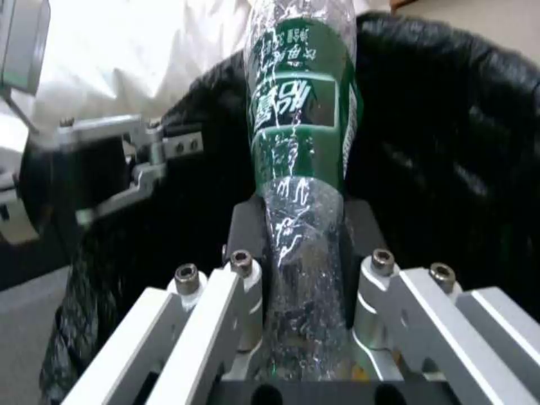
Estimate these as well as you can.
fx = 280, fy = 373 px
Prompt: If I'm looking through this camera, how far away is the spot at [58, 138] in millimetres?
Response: roughly 130 millimetres

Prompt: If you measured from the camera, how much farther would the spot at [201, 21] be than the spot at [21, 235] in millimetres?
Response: roughly 291 millimetres

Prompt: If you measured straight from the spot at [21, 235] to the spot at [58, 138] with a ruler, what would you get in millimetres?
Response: roughly 45 millimetres

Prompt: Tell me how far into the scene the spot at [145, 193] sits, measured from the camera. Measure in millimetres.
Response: roughly 166 millimetres

